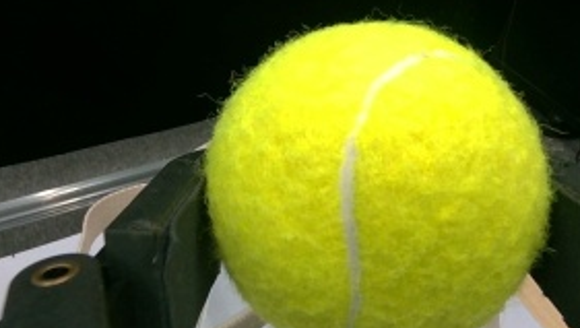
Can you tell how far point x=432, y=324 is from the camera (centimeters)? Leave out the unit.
7

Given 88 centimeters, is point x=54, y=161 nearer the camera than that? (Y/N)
N

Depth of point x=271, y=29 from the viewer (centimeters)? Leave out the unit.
129

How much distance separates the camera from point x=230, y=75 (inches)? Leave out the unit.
53

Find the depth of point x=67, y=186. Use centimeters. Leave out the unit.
125

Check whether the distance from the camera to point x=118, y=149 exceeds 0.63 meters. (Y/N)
Y

